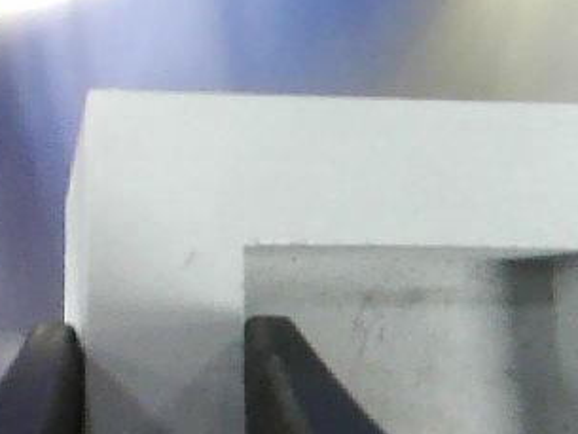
The point at 218,273 has a depth from the camera of 11 centimeters.
Comparing the point at 76,256 and the point at 398,72, the smaller distance from the camera belongs to the point at 76,256.
From where the picture was taken, the point at 577,277 is about 13 centimeters away.
The direct distance between the point at 364,374 and the point at 76,256 works out to 4 centimeters.
The range from the camera to the point at 108,408 is 11 centimeters.
From where the picture was taken, the point at 338,256 is about 13 centimeters away.
The image puts the point at 364,374 at a depth of 13 centimeters.
